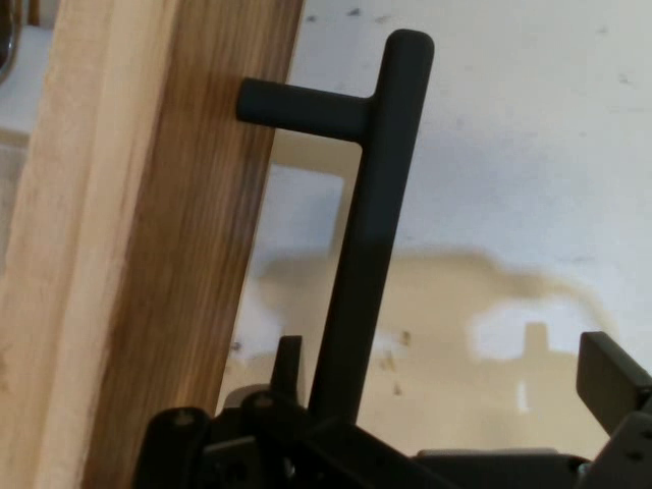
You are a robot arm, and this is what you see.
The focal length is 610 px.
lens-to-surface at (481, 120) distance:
25 cm
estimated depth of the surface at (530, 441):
24 cm
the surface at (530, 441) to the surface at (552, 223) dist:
8 cm
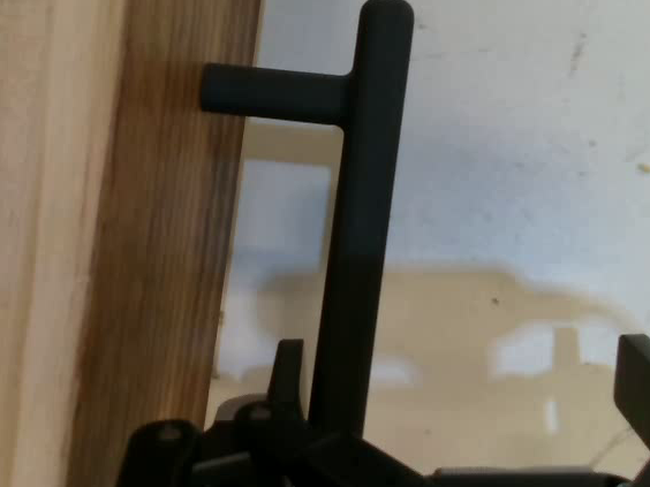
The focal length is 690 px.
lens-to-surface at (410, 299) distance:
25 cm
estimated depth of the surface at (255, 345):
25 cm
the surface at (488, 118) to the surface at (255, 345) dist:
12 cm
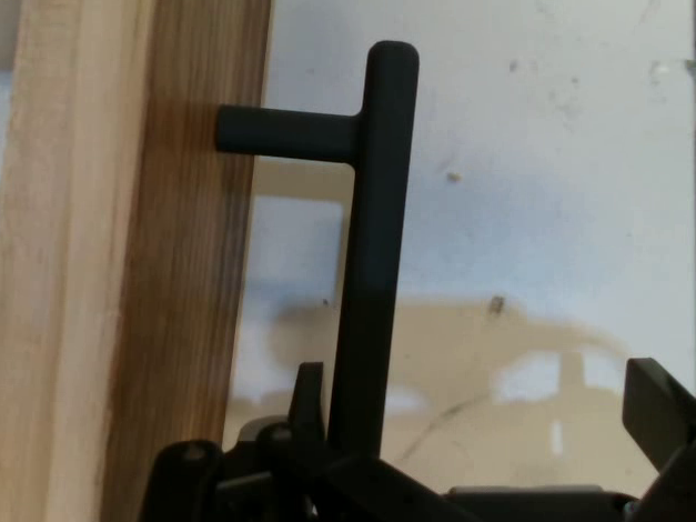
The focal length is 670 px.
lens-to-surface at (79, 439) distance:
13 cm
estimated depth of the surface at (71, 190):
12 cm
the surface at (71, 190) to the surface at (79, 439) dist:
5 cm
